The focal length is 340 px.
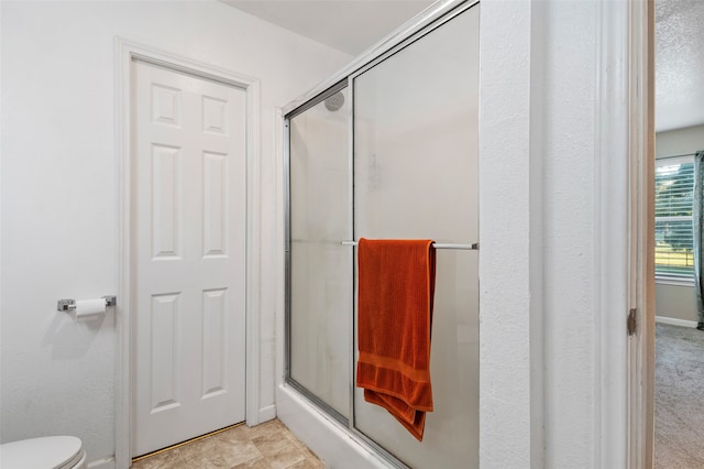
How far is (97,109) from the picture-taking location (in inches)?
60.6

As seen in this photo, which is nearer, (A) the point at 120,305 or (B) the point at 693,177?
(A) the point at 120,305

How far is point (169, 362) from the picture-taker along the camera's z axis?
5.78ft

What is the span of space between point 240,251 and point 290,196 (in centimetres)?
44

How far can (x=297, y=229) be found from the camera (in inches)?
78.6

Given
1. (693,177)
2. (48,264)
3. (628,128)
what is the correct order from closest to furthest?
(628,128)
(48,264)
(693,177)

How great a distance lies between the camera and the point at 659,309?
174 inches

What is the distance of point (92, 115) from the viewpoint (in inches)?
60.2

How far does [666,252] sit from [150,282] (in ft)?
18.8

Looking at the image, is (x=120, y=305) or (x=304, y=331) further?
(x=304, y=331)

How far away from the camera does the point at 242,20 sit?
1946 mm

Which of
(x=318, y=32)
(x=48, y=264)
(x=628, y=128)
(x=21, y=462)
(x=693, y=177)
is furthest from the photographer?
(x=693, y=177)

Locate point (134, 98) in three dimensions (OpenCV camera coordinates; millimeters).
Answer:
(-1062, -664, 1662)

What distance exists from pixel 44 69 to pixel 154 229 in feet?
2.57

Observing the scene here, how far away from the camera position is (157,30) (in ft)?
5.55

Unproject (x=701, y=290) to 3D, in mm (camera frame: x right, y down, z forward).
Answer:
(4044, 643, 3938)

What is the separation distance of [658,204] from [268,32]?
509cm

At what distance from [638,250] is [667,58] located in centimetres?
278

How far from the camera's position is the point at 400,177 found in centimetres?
132

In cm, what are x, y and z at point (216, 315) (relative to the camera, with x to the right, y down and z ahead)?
(-76, 45, 190)

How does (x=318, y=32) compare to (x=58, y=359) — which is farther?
(x=318, y=32)

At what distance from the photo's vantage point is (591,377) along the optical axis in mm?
645

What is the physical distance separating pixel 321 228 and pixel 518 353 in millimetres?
1234
